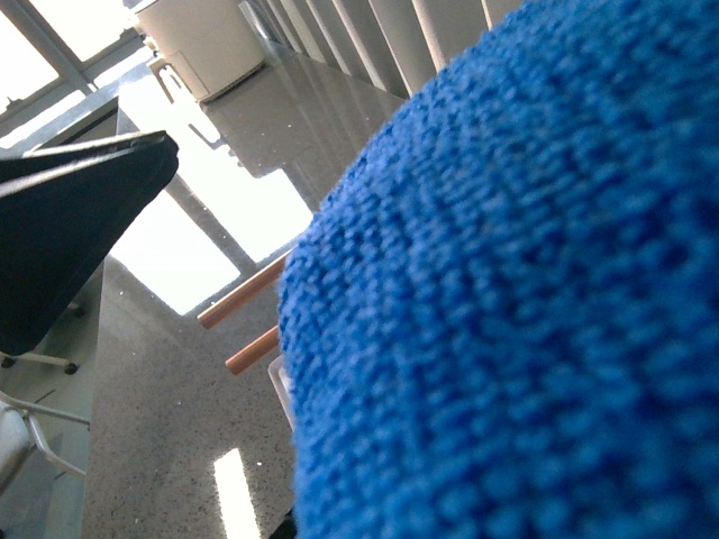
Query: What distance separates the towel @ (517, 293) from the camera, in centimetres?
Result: It's about 5.0 cm away.
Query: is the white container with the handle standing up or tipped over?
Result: It's standing upright on the counter, though the camera view is tilted.
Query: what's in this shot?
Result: A tilted close-up of blue textured cloth over a shiny speckled grey counter, with two copper-brown rods poking out, a white handled container near a ribbed panel, a black gripper finger at left and part of a white chair below.
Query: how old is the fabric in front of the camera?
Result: Can't tell its age from a photo.
